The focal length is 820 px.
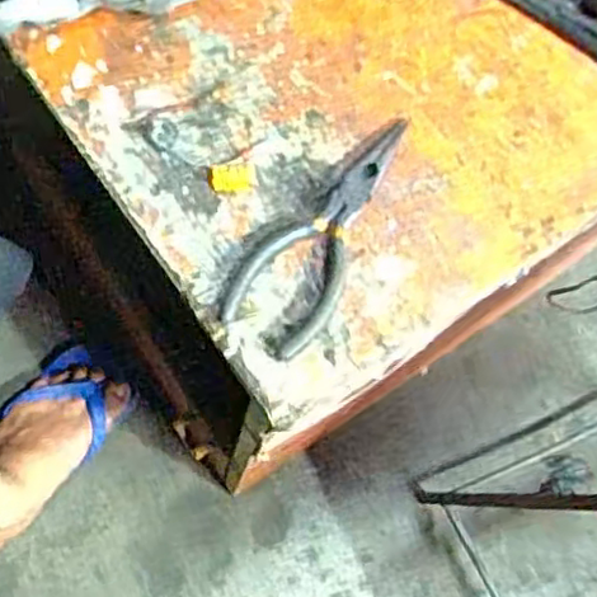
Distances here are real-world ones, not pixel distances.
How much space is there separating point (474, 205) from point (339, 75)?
0.356ft

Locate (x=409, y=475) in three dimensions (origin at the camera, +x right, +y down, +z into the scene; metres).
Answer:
(0.120, 0.198, 0.916)

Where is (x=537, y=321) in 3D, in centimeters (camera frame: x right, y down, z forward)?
(26.9, 3.1, 99.0)

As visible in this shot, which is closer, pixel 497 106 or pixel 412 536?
pixel 497 106

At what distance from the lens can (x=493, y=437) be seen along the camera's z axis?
94.4 cm

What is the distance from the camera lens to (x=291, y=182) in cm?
46.6

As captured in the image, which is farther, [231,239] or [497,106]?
[497,106]

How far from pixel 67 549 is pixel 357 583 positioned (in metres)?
0.32

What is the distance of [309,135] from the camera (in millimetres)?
477

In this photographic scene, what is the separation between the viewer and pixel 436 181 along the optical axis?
0.47 metres

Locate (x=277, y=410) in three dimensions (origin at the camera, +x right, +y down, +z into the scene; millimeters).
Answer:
(-12, 59, 422)

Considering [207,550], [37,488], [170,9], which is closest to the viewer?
[170,9]

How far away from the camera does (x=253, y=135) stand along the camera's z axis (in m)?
0.47

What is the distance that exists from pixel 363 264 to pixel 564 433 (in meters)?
0.59

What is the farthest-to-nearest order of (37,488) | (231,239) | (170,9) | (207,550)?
(207,550), (37,488), (170,9), (231,239)

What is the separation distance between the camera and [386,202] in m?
0.47

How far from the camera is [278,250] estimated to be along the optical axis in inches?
17.50

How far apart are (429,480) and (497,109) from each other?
20.65 inches

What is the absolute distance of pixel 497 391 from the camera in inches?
37.84

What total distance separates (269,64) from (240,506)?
1.760 feet

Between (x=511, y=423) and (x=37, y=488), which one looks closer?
(x=37, y=488)

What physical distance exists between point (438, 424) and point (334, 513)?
0.510ft

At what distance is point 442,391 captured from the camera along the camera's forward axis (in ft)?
3.12
